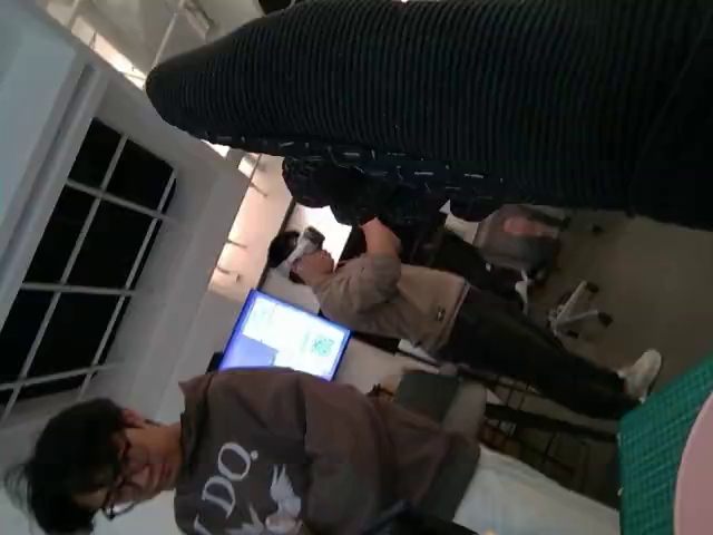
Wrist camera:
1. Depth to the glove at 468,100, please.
64 millimetres
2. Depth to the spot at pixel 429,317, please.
1343 millimetres
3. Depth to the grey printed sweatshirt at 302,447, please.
772 millimetres
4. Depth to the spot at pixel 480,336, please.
1351 millimetres
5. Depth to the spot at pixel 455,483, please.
775 millimetres
